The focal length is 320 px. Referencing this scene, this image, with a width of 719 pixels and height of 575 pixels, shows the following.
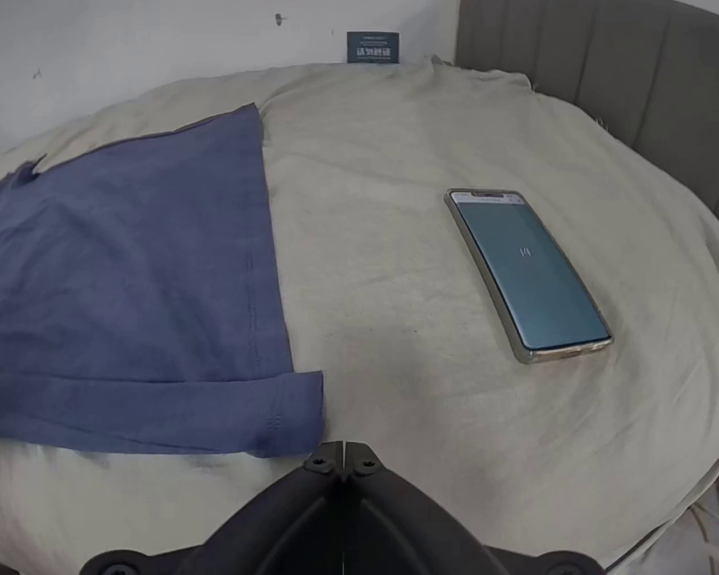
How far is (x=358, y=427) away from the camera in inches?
5.48

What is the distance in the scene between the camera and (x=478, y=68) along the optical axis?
2.429 ft

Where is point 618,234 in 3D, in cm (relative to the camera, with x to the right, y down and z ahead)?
(23.8, -5.1, 23.5)

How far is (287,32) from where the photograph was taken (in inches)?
32.95

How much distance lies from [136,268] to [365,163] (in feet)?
0.748

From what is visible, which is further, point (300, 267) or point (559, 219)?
point (559, 219)

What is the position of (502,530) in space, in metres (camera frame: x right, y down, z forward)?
(0.065, 0.105, 0.106)

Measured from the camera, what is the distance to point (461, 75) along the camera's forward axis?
63.3 centimetres

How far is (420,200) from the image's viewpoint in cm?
26.8

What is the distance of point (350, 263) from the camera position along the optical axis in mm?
214

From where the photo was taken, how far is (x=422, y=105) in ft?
1.392

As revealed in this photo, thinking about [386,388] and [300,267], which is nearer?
[386,388]

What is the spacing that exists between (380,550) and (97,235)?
1.013 ft

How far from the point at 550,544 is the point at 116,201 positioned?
1.374ft

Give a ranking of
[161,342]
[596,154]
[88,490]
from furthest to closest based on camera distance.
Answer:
[596,154]
[161,342]
[88,490]

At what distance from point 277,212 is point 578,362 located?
24.1 centimetres

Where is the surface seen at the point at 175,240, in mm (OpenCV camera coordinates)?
(-139, -38, 218)

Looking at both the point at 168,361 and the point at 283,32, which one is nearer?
the point at 168,361

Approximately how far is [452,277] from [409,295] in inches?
1.38

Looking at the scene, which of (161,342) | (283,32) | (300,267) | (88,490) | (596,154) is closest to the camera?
(88,490)

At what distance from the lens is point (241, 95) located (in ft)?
1.767

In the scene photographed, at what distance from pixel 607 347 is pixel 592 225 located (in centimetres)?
13.2

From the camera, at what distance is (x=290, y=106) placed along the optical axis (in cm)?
42.9
